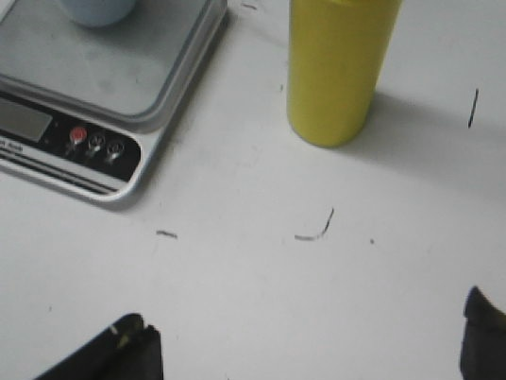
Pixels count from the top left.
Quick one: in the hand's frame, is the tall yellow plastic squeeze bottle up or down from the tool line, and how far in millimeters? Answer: up by 73 mm
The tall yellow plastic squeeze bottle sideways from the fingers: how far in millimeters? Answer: right by 17 mm
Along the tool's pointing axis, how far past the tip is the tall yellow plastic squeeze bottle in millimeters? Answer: approximately 178 mm
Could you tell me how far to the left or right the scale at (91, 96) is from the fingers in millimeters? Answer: left by 152 mm
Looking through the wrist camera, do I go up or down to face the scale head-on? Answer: up
